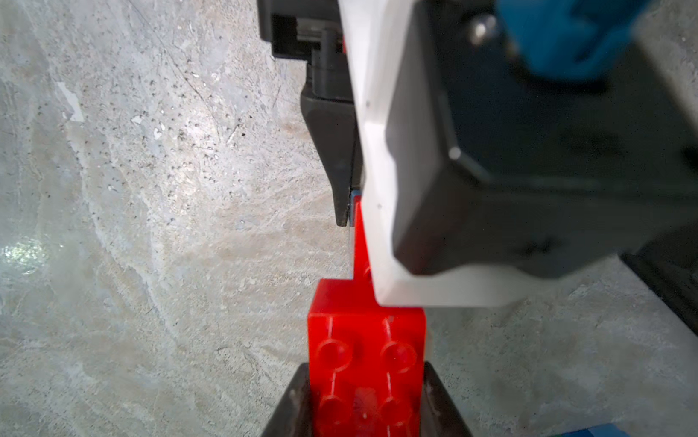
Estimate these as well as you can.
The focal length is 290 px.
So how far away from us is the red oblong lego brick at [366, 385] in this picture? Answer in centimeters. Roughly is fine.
7 centimeters

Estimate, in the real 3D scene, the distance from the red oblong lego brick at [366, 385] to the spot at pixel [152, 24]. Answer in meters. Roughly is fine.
0.20 meters

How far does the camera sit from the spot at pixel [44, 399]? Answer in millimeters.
195 millimeters

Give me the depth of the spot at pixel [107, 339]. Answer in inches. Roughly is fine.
7 inches

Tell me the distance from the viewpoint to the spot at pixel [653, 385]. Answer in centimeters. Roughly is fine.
21 centimeters

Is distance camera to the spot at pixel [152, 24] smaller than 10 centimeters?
no

